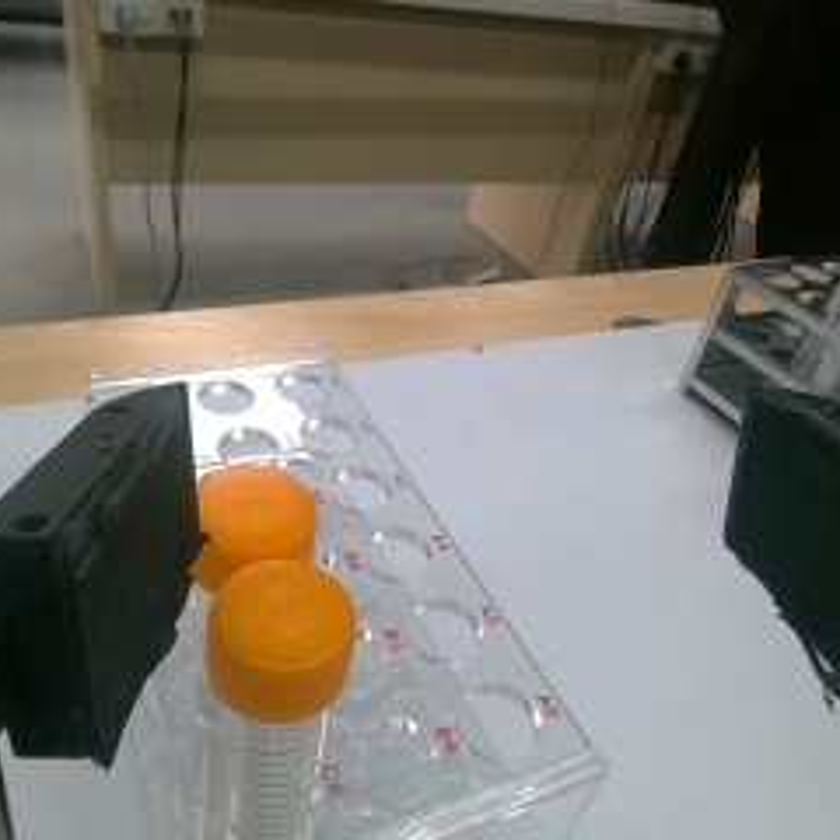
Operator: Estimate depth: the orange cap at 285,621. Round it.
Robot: 4 in
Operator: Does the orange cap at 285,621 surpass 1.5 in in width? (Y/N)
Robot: N
